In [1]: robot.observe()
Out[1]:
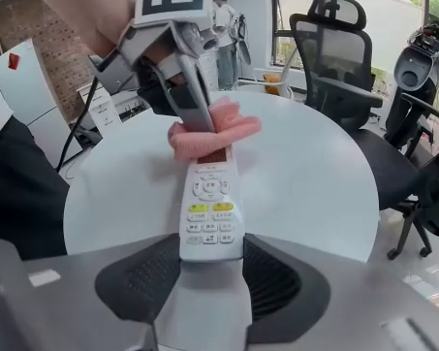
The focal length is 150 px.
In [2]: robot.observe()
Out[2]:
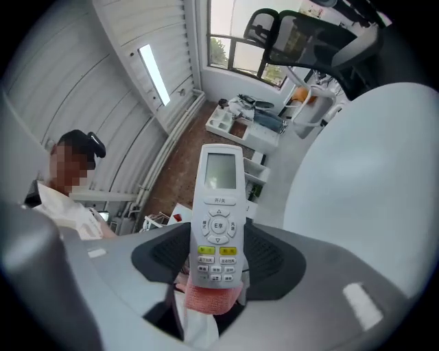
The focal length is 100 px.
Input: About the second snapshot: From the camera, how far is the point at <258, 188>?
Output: Approx. 231.1 cm
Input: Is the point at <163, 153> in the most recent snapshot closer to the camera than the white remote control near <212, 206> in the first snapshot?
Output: No
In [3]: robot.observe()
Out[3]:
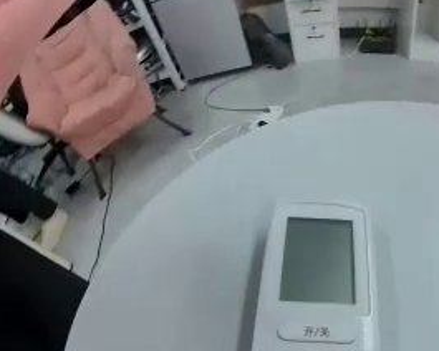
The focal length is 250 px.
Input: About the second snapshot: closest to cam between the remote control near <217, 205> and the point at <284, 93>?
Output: The remote control near <217, 205>
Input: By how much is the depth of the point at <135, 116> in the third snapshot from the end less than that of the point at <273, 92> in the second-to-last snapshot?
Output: 180.5 cm
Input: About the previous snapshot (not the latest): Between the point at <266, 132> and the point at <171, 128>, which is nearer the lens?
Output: The point at <266, 132>
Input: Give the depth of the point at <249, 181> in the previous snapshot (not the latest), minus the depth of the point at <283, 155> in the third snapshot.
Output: 233.4 cm
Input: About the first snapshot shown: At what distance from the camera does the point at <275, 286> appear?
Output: Approx. 7.3 cm
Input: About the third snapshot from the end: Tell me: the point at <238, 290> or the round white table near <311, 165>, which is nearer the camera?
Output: The point at <238, 290>
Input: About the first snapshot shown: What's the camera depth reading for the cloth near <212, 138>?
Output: Approx. 15.6 cm
